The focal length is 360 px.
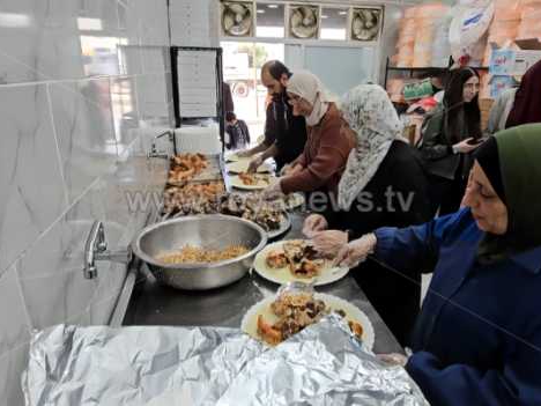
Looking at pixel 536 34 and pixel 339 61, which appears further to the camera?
pixel 339 61

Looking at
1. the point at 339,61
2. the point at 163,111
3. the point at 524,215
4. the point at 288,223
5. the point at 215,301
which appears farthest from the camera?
the point at 339,61

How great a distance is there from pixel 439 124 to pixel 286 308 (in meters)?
2.53

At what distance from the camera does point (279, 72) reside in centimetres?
294

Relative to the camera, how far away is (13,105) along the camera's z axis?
53 centimetres

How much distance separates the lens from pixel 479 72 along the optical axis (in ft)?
12.7

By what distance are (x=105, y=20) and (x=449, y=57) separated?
4419 mm

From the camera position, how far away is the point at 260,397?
1.57ft

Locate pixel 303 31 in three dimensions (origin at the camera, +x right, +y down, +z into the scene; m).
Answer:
(0.51, -2.62, 5.53)

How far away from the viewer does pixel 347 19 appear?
5.54 m

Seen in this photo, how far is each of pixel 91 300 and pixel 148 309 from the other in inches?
9.0

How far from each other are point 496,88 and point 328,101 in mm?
2292

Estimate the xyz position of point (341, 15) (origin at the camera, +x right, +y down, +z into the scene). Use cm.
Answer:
(110, -290, 558)

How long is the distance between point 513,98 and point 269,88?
6.43 feet

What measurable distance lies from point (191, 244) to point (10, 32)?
0.97m

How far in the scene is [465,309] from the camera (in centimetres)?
91

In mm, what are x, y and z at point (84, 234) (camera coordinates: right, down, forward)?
(-416, 70, 816)

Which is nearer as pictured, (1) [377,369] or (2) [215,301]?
(1) [377,369]

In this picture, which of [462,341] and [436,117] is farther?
[436,117]

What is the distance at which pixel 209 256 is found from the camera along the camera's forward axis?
126cm

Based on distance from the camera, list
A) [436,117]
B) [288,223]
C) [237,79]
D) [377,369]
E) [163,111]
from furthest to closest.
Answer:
[237,79] > [436,117] > [163,111] > [288,223] > [377,369]

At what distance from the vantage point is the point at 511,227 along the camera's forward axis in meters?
0.80

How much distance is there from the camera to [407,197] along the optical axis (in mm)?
1595
